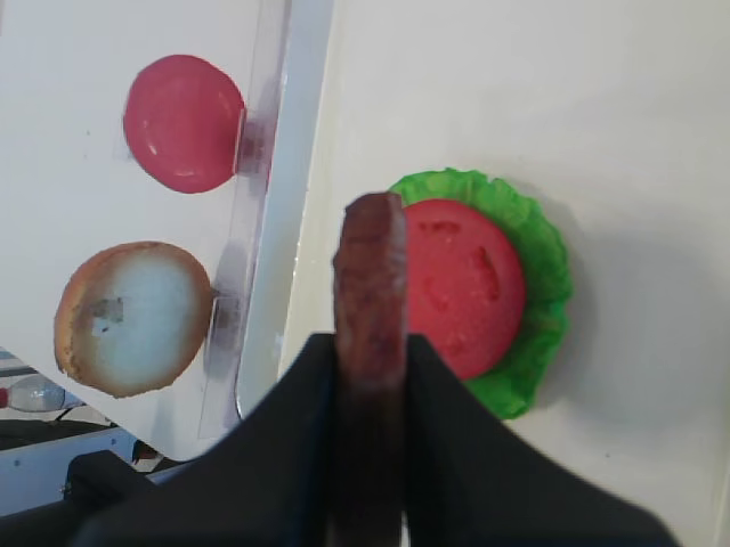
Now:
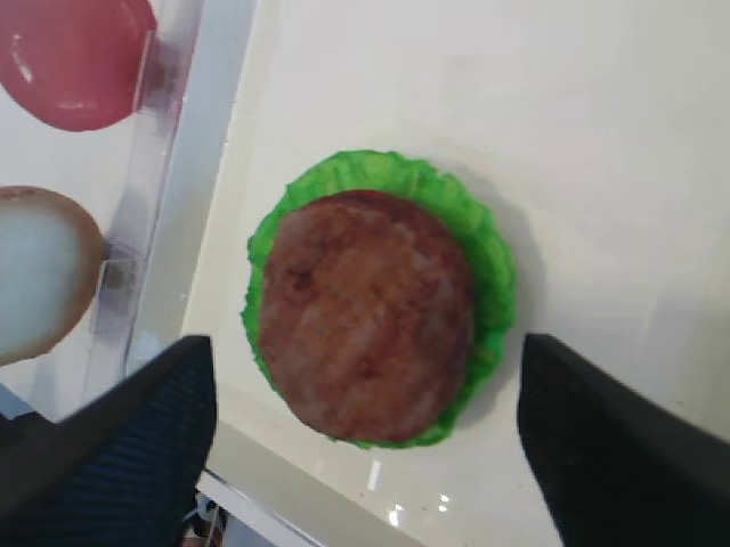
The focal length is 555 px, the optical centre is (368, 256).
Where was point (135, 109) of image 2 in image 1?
[234, 173]
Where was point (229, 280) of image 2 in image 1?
[319, 306]
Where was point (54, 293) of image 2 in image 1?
[174, 332]
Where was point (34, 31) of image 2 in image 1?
[158, 117]
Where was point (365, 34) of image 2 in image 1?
[416, 83]
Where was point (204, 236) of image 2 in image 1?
[295, 271]
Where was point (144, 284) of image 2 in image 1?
[248, 316]
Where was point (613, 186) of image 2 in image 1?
[640, 169]
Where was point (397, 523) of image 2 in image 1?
hidden
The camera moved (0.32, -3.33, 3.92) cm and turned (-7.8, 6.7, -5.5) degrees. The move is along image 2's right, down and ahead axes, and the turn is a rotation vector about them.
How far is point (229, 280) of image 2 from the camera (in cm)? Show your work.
In image 1: (319, 306)
Lens distortion: small
Without the rotation = (319, 306) rotated by (7.8, -6.7, 5.5) degrees = (252, 222)
Disparity in y = 222 - 280 = -58 px
Pixels from centre = 222 - 256 = -34 px
Depth = (focal length × move down - pixels from centre × move ahead) / disparity = (555 × (-3.33) - (-34) × 3.92) / (-58) = (-1848.15 - (-133.28)) / (-58) = -1714.87 / (-58) = 29.6 cm
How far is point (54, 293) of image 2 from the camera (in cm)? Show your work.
In image 1: (174, 332)
Lens distortion: small
Without the rotation = (174, 332) rotated by (7.8, -6.7, 5.5) degrees = (96, 235)
Disparity in y = 235 - 293 = -58 px
Pixels from centre = 235 - 256 = -21 px
Depth = (focal length × move down - pixels from centre × move ahead) / disparity = (555 × (-3.33) - (-21) × 3.92) / (-58) = (-1848.15 - (-82.32)) / (-58) = -1765.83 / (-58) = 30.4 cm
